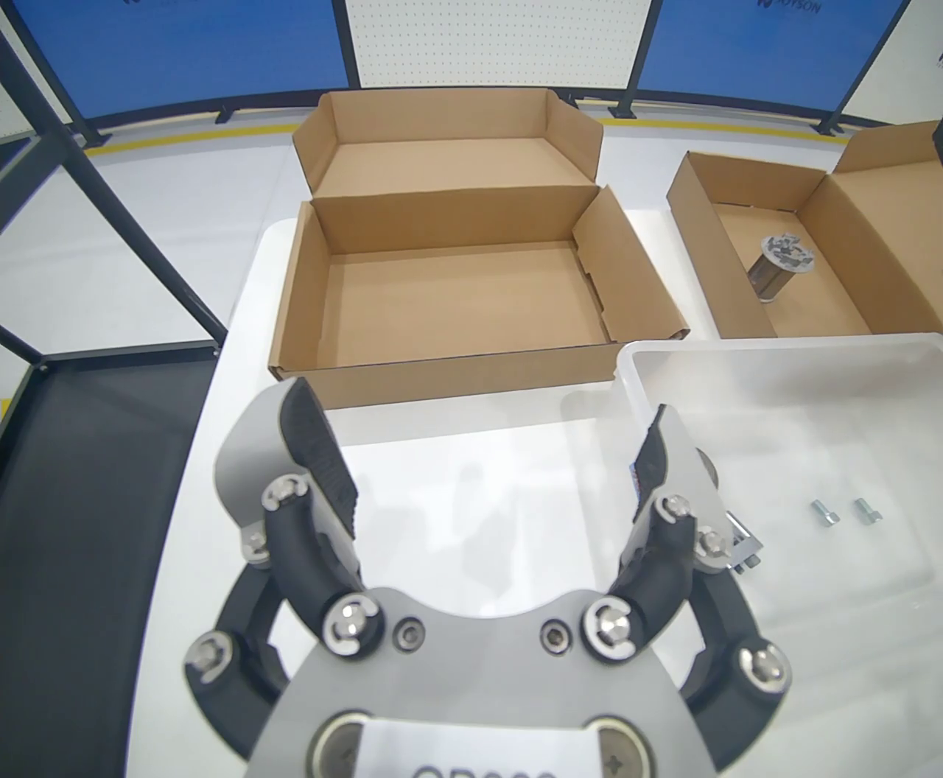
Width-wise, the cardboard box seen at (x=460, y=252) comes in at 31.4 centimetres.
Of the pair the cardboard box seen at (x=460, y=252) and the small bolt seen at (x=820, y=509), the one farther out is the cardboard box.
